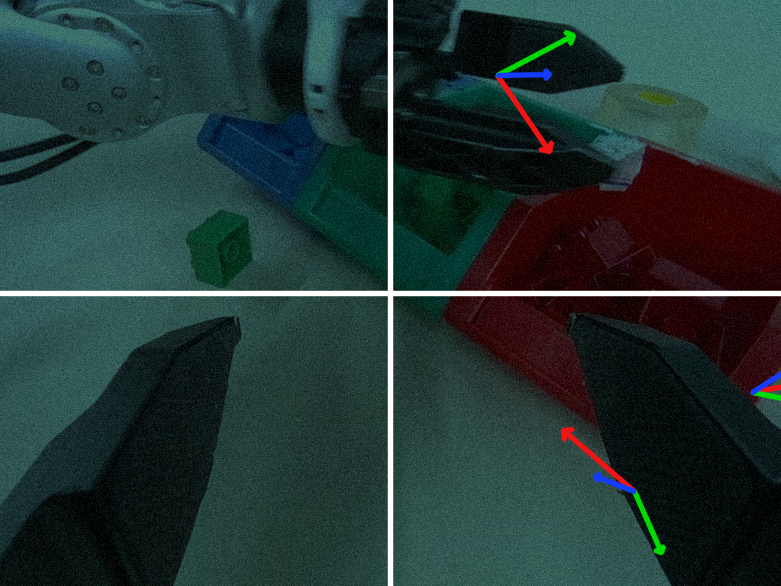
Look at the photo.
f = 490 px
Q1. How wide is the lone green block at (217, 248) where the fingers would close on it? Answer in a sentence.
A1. The lone green block at (217, 248) is roughly 0.04 m across.

